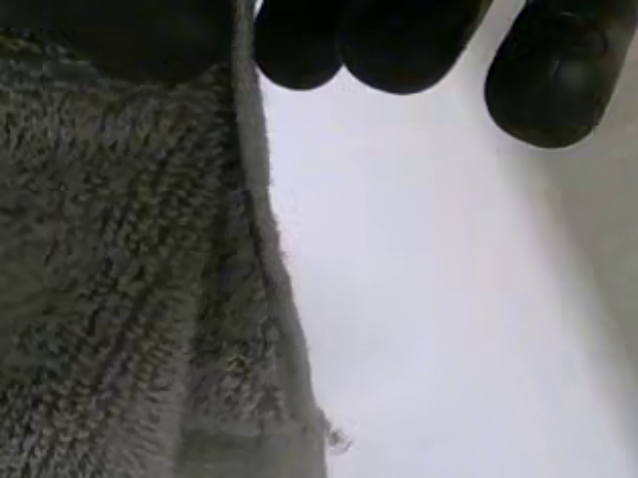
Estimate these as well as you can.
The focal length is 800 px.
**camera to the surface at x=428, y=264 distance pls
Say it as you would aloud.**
Five hundred seventy-one millimetres.

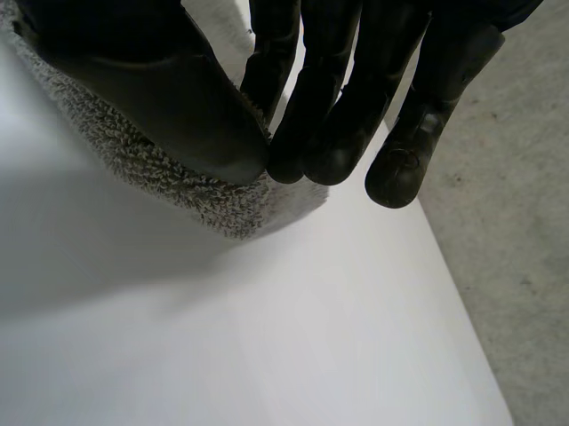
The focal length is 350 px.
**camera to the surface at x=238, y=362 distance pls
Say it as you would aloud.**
One hundred ninety-nine millimetres.

